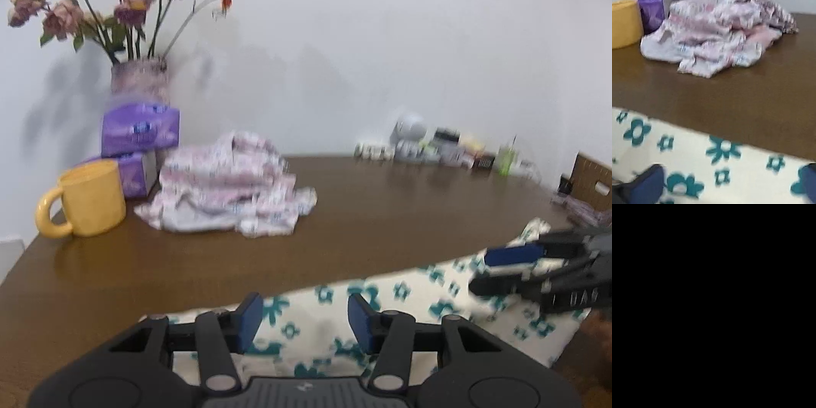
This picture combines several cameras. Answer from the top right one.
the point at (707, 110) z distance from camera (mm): 297
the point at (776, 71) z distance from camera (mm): 362
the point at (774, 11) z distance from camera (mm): 468
